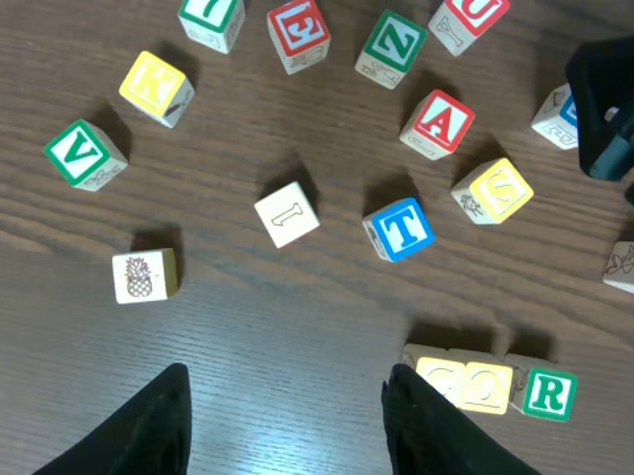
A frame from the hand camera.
distance gripper fingertips→the yellow-faced cube located at (156, 87) (centimeters)? 21.3
distance gripper fingertips→the blue-lettered cube located at (396, 226) (centimeters)? 18.1
distance gripper fingertips→the red-lettered cube located at (297, 25) (centimeters)? 22.6
